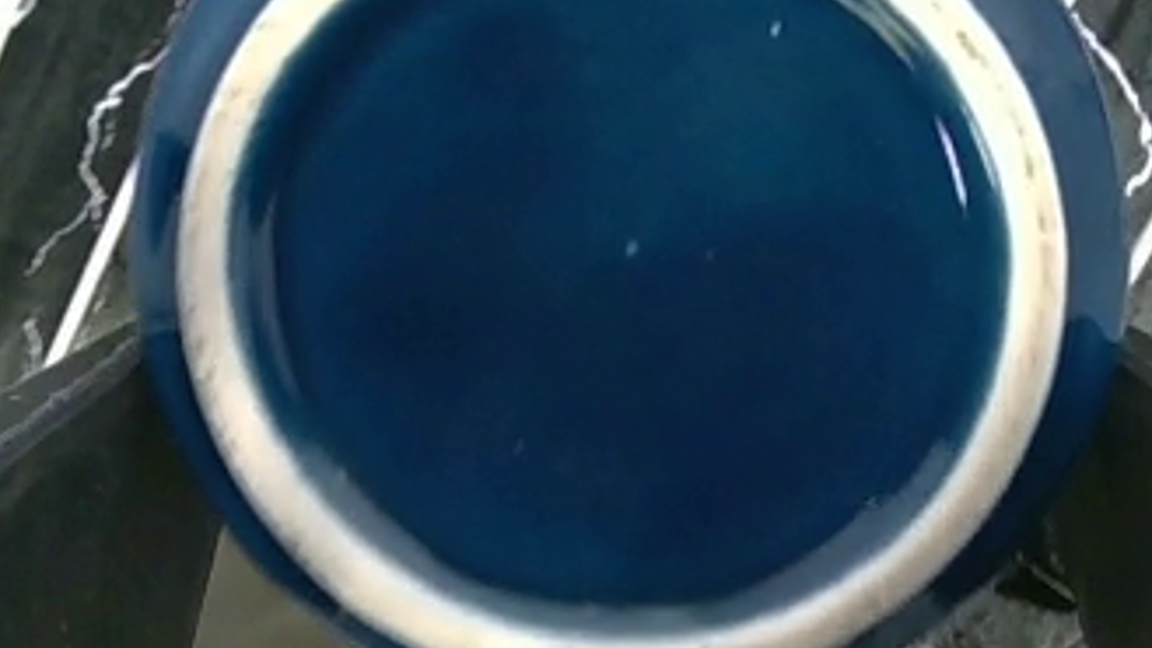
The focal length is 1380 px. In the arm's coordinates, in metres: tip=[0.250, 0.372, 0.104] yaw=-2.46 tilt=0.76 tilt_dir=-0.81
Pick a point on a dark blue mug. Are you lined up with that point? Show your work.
Dark blue mug: at (635, 271)
Going straight down, the gripper lands at: (628, 333)
Offset right in the image ≈ 0.004 m
Offset up in the image ≈ 0.015 m
Image right, in the arm's axes = (cos(yaw), sin(yaw)) = (cos(-2.46), sin(-2.46)) = (-0.777, -0.630)
Image up, in the arm's axes = (-sin(yaw), cos(yaw)) = (0.630, -0.777)
Move = offset right × image right + offset up × image up = 0.004 × (-0.777, -0.630) + 0.015 × (0.630, -0.777) = (0.006, -0.014) m
Target = tip + move = (0.250, 0.372) + (0.006, -0.014) = (0.256, 0.358) m
Length of the move = √(0.006² + (-0.014)²) = 0.015 m
Lined up (within 0.02 m)? 0.015 < 0.02, so yes
